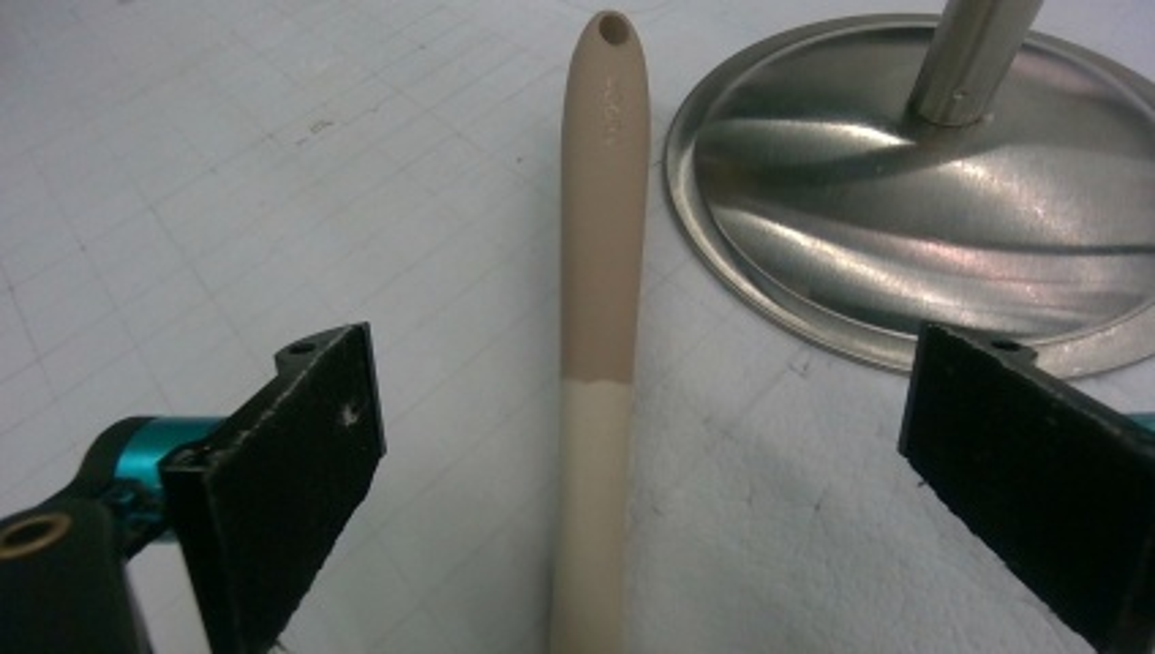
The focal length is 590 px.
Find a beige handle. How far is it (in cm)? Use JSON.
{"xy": [603, 279], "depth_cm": 13.3}
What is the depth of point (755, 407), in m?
0.14
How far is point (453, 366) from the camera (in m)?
0.15
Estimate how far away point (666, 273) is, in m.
0.16
